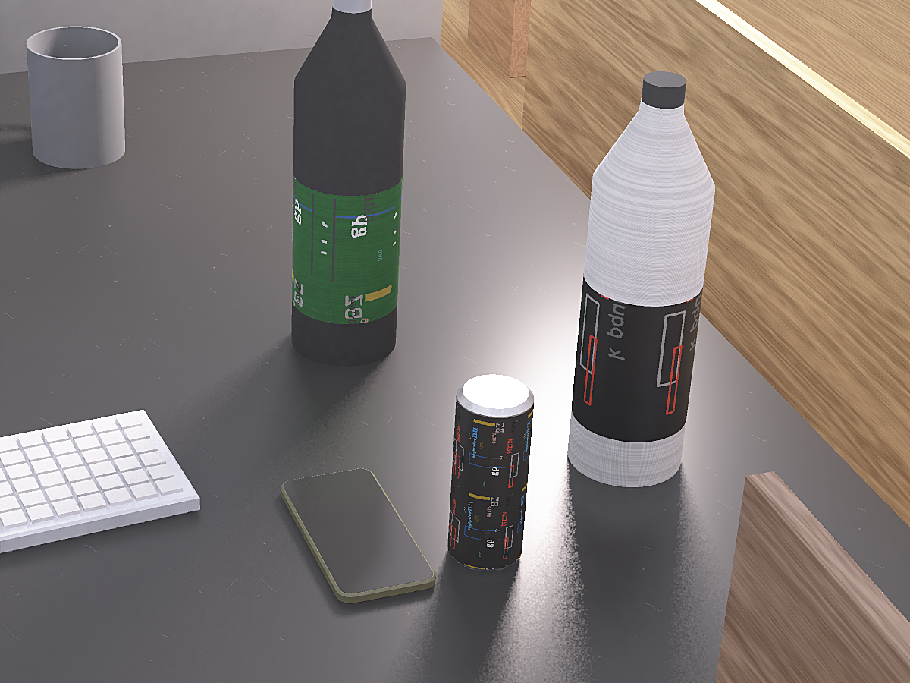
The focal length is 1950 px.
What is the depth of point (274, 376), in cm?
159.2
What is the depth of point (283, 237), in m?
1.814
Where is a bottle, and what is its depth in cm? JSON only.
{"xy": [347, 193], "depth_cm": 153.4}
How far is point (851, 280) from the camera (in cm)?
173.1
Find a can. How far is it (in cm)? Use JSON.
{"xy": [490, 472], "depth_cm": 132.6}
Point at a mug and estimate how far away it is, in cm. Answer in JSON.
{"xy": [76, 96], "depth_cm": 188.5}
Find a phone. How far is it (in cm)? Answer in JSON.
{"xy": [357, 536], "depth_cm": 138.7}
